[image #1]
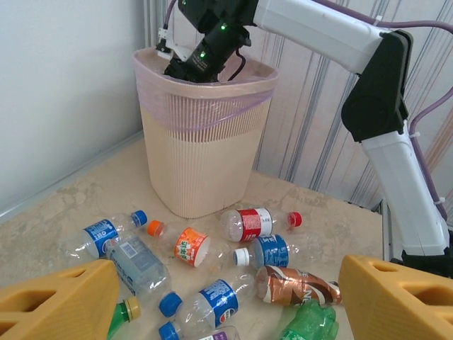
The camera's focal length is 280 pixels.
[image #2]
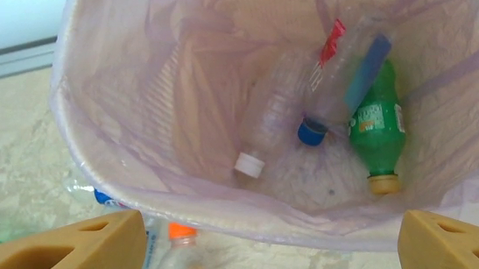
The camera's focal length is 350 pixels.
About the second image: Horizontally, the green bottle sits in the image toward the right.
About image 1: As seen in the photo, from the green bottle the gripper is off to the left.
